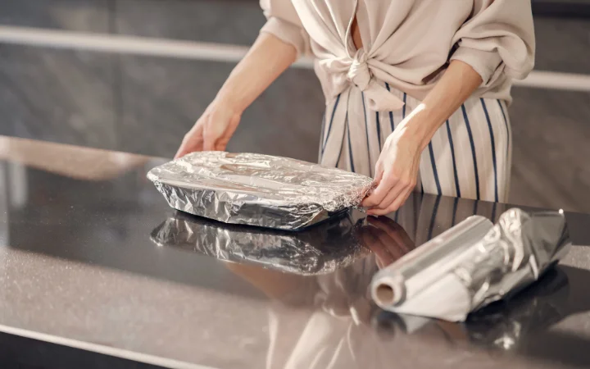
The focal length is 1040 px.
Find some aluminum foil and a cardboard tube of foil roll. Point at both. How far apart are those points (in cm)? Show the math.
Aluminum foil: at (257, 189), depth ≈ 163.8 cm
Cardboard tube of foil roll: at (427, 262), depth ≈ 137.8 cm
Gap in the image plane ≈ 25.3 cm
Depth gap = 163.8 − 137.8 = 26.0 cm
Distance = √(gap in the image plane² + depth gap²) = √(25.3² + 26.0²) = 36.3 cm
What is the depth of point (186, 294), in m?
1.406
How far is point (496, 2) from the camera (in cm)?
184.8
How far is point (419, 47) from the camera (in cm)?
195.0
